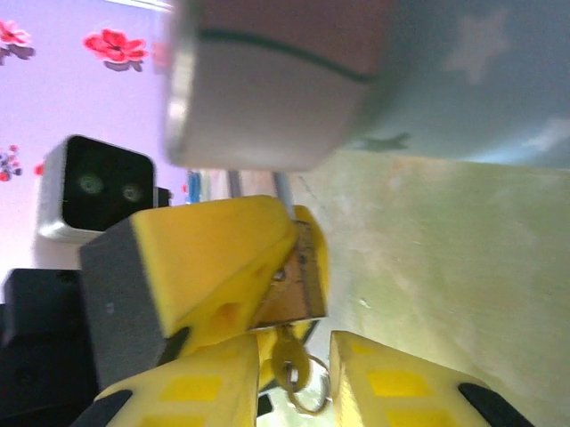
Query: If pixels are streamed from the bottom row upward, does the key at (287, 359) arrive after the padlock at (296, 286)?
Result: No
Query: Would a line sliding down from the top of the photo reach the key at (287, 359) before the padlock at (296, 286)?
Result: No
